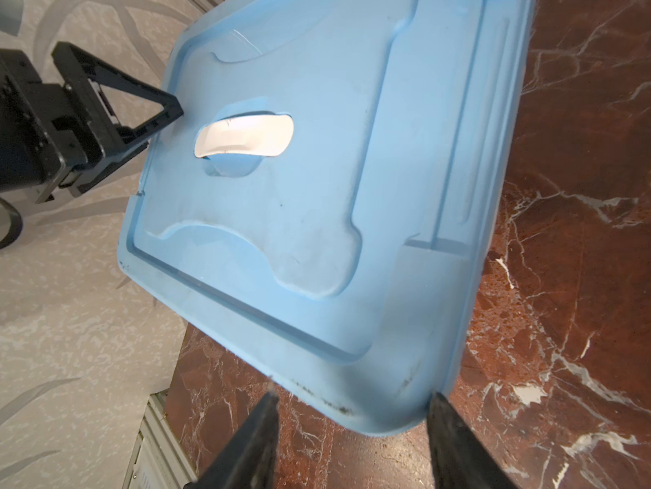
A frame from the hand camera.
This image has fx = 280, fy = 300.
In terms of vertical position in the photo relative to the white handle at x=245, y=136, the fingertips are further down.
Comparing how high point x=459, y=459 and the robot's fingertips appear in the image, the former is lower.
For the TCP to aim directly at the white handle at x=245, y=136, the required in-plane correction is 66 mm to the left and 67 mm up.
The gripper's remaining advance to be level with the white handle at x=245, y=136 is 133 mm.
